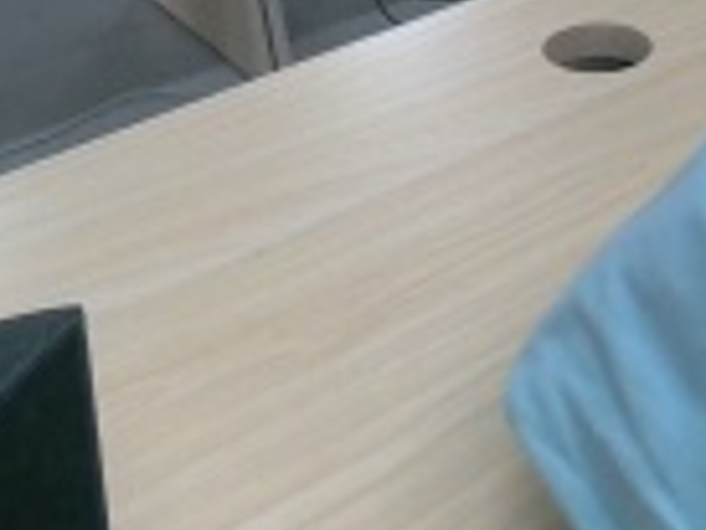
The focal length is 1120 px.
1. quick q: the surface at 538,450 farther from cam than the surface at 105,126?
no
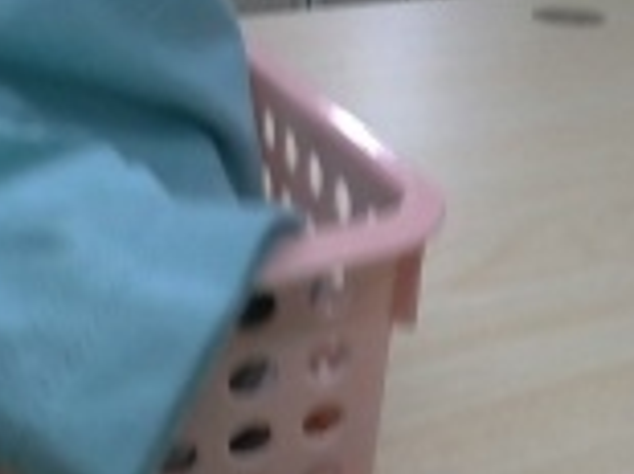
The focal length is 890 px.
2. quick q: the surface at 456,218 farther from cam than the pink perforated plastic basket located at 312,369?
yes
